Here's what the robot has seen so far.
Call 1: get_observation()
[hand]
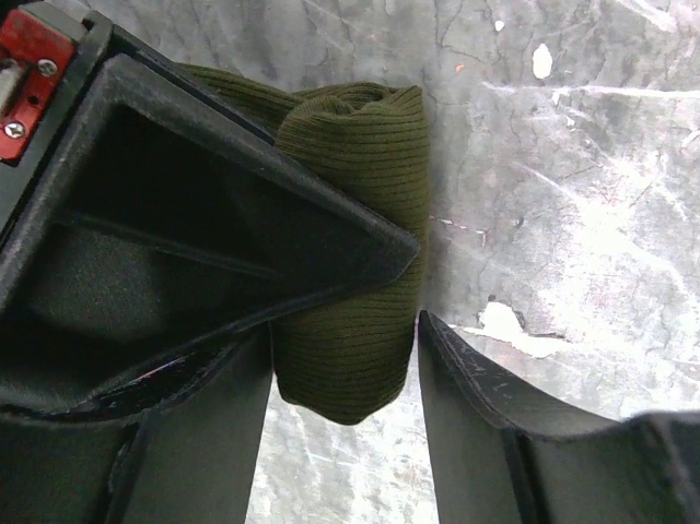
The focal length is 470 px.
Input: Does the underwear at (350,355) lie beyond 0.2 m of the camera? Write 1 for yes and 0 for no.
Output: 0
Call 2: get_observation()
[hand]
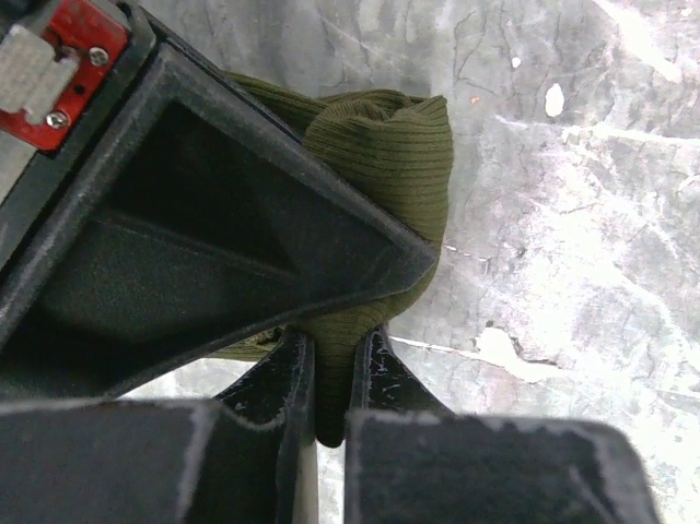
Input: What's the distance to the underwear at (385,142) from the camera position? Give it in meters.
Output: approx. 0.108 m
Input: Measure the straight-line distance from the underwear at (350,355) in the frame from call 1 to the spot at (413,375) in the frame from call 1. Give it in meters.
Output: approx. 0.049 m
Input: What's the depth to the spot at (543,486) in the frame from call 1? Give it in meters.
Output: approx. 0.053 m
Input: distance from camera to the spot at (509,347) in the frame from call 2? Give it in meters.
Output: approx. 0.158 m
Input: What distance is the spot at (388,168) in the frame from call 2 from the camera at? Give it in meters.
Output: approx. 0.110 m
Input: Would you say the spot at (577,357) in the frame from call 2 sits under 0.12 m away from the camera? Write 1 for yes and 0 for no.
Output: 0
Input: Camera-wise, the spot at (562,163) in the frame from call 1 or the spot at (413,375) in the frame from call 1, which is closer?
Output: the spot at (562,163) in the frame from call 1
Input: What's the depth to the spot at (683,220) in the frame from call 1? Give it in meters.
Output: approx. 0.134 m
